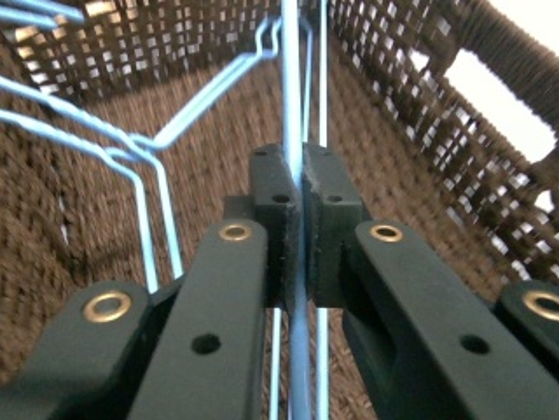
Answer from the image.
Prompt: The point at x=409, y=270 or the point at x=407, y=205, farther from camera?
Response: That would be the point at x=407, y=205.

Prompt: distance from camera to the point at x=418, y=137? (Unit: centimetres) A rough figure will do.
Response: Around 28 cm.

Prompt: Guess how far the point at x=462, y=76 is from the lens. (Unit: centimetres) A rough figure will do.
Response: Close to 24 cm.

